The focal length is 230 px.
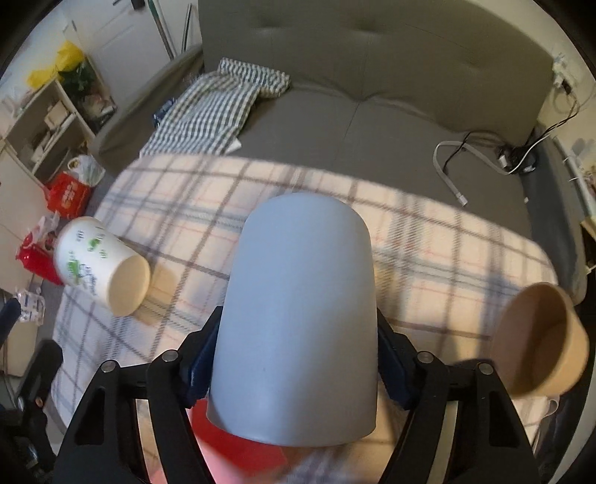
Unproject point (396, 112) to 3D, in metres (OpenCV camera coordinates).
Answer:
(0.291, -0.407, 0.539)

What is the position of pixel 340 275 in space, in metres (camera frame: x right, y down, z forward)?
(0.016, 0.009, 0.083)

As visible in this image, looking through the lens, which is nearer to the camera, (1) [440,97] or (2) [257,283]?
(2) [257,283]

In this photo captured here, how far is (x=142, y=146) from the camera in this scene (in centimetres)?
57.0

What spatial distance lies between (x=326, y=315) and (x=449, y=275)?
0.465 feet

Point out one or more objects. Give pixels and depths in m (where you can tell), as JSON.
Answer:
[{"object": "pale blue-grey cup", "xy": [298, 317], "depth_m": 0.075}, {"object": "plaid tablecloth", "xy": [179, 209], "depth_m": 0.199}, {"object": "brown paper cup", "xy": [540, 339]}]

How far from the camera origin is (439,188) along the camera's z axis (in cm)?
42.9

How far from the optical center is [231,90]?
1.746 ft

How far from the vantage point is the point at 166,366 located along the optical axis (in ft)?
0.213

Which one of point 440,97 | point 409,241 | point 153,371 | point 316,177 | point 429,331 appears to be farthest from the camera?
point 440,97

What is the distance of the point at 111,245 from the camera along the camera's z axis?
0.135 meters

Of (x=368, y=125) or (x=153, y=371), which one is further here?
(x=368, y=125)

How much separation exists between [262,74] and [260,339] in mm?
775

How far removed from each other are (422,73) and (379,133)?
0.251 meters

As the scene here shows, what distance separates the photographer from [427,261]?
0.164 meters

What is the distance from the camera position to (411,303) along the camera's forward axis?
0.502ft

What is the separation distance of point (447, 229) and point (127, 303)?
0.920 feet

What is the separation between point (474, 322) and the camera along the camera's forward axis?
0.141 metres
